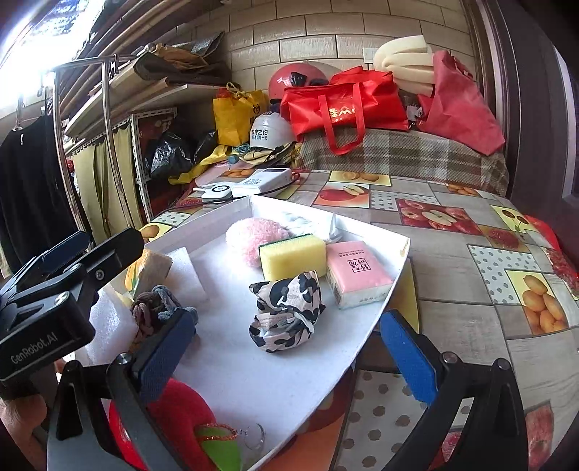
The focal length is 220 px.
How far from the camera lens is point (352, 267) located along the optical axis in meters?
0.195

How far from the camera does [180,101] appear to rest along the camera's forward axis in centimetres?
82.7

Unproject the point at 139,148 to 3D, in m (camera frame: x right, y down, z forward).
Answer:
(-0.689, -0.453, 0.806)

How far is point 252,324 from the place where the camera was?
16.5cm

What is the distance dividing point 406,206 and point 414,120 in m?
0.537

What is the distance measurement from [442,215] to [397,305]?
25.5 centimetres

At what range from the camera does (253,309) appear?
7.78 inches

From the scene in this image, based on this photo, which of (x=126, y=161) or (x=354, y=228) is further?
(x=126, y=161)

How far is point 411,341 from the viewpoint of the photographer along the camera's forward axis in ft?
0.247

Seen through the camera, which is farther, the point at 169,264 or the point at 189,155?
the point at 189,155

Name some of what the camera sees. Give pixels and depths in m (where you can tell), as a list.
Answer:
- leopard-print scrunchie (286, 311): 0.150 m
- pink fluffy pouf (249, 235): 0.233 m
- red plush (173, 409)
- yellow-green sponge (293, 255): 0.200 m
- white tray (226, 374): 0.141 m
- pink tissue pack (356, 275): 0.187 m

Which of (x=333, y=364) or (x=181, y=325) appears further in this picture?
(x=333, y=364)

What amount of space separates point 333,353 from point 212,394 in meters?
0.095

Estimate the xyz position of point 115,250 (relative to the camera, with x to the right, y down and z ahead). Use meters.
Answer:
(-0.088, 0.003, 0.090)

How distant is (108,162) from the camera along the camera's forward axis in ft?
2.959

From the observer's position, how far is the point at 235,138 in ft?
2.761

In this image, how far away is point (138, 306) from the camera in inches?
5.67

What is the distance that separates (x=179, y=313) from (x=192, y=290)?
0.356 ft
